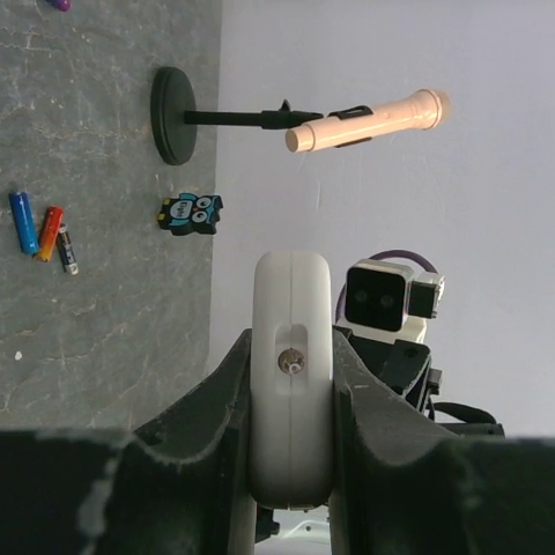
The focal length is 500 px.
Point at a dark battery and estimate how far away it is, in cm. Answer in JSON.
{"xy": [66, 251], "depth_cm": 39.7}
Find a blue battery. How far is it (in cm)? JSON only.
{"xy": [17, 197], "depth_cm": 33.9}
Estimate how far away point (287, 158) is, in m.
0.865
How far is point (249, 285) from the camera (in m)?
0.869
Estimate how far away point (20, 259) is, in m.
0.351
